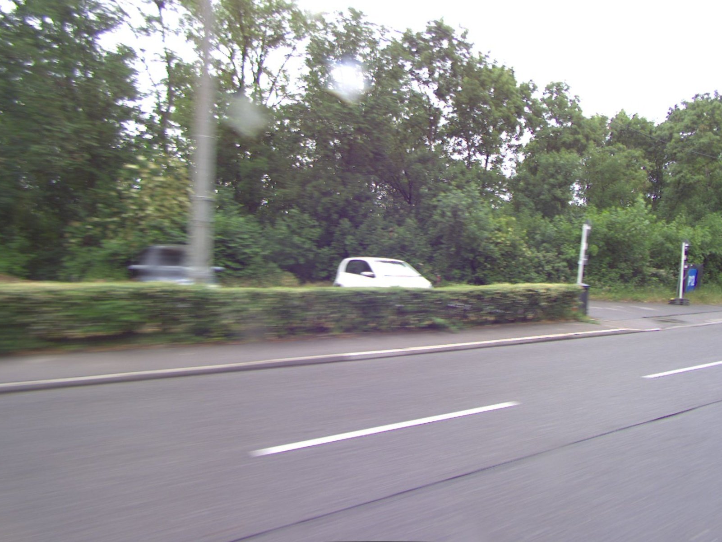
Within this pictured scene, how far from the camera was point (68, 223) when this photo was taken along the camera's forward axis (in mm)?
20385

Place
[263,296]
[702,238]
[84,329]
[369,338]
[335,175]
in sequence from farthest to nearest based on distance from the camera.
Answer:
[702,238] > [335,175] > [369,338] > [263,296] > [84,329]

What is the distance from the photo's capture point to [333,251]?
22.6m

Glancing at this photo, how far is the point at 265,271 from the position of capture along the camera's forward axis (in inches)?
832

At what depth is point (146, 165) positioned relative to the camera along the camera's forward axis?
19915 mm

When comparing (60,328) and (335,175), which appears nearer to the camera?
(60,328)

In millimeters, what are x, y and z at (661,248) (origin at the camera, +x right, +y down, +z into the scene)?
(17079, -1241, 24490)

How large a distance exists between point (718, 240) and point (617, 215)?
9921 millimetres

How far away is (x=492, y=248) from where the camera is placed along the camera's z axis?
909 inches

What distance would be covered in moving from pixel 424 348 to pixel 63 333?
5.99 metres

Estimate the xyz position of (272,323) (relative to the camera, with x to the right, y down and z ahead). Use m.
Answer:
(-1.67, 0.95, 8.49)

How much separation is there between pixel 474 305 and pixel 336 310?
12.3ft

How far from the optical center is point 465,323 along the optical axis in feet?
35.1

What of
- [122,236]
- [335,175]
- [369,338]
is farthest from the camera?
[335,175]

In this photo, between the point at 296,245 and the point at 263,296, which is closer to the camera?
the point at 263,296

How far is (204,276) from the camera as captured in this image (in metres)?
8.20

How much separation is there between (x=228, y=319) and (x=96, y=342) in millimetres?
1998

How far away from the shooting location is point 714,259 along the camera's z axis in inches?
1061

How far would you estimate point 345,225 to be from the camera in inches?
893

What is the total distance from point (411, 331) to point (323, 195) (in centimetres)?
1402

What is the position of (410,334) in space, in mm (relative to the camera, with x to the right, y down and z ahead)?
(1067, 1293, 9406)

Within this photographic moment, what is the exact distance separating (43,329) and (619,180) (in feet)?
98.9

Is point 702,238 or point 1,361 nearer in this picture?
point 1,361
